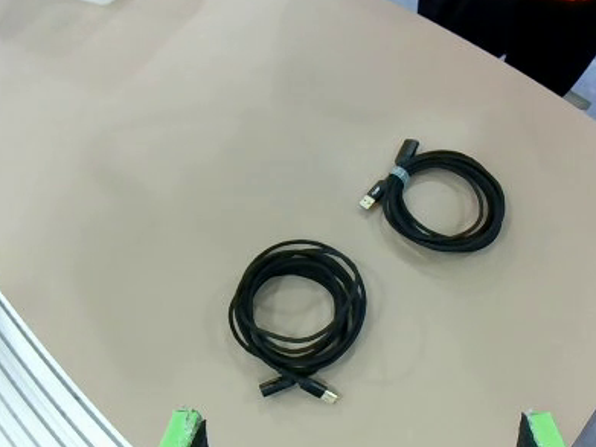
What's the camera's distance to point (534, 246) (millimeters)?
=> 525
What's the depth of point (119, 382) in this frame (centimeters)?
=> 52
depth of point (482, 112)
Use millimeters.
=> 601
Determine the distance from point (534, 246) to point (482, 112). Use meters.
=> 0.17
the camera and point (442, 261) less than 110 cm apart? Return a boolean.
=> true
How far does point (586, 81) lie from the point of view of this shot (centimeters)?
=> 171
